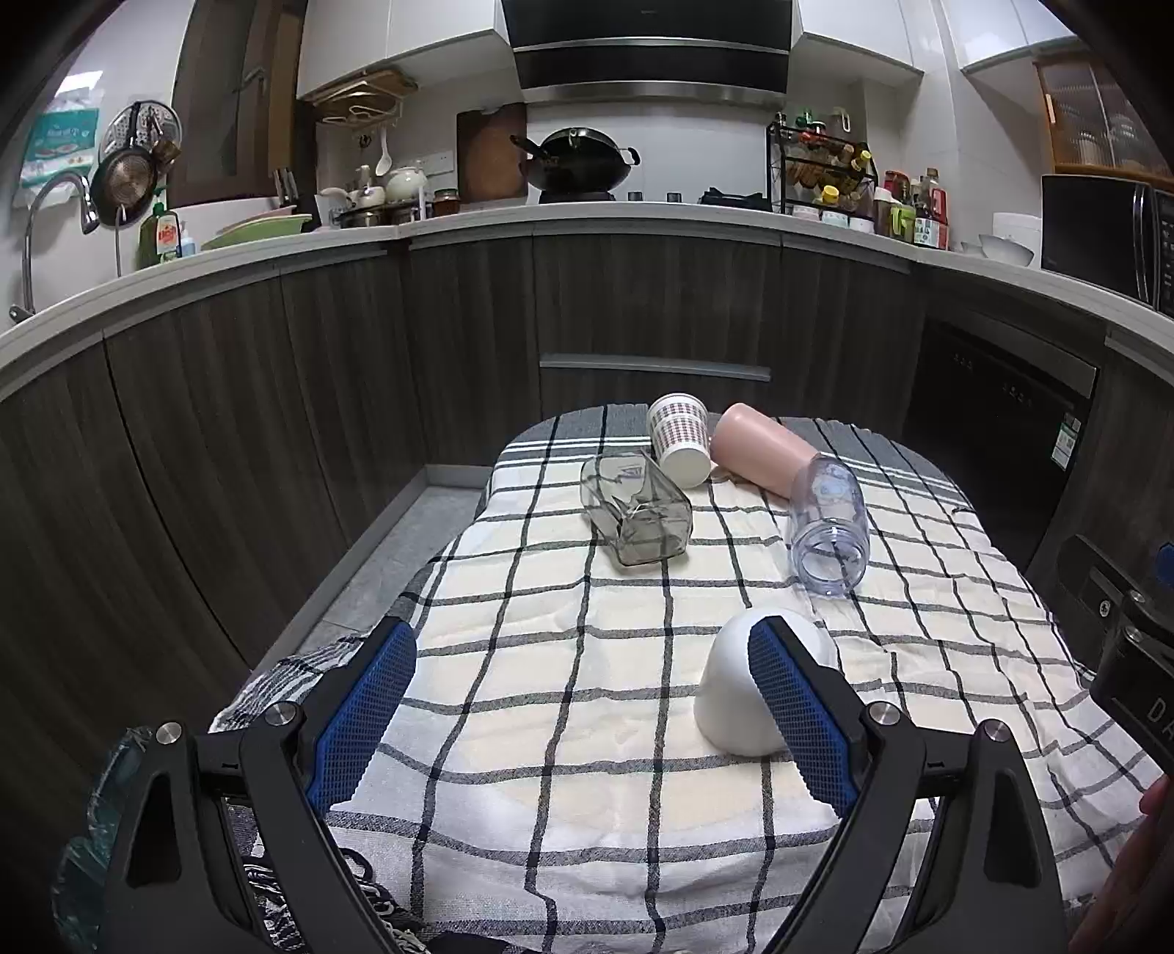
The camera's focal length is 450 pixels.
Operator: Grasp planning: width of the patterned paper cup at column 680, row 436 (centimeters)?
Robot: Around 5.9 centimeters across.
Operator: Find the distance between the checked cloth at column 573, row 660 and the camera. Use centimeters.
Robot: Estimated at 27.5 centimeters.
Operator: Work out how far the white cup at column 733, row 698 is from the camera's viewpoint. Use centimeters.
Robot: Roughly 19.4 centimeters.
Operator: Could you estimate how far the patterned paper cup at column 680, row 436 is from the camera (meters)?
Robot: I'd say 0.444 meters.
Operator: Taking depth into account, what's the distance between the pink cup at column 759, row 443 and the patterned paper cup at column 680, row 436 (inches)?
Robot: Close to 3.2 inches.
